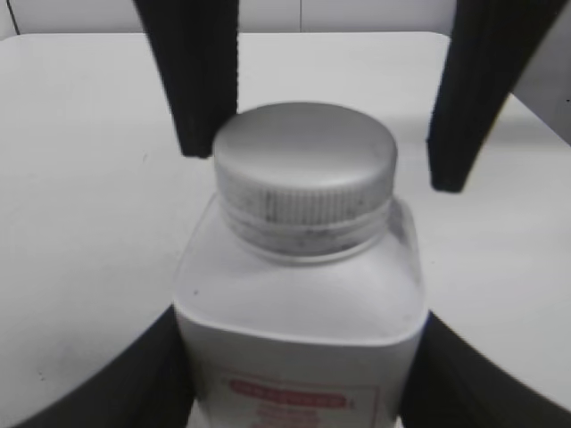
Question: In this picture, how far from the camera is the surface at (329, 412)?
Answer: 9.0 centimetres

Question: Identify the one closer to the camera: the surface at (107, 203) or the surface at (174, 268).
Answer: The surface at (174, 268)

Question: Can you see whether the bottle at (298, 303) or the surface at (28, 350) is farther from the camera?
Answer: The surface at (28, 350)

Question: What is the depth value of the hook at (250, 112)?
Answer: Hook not visible

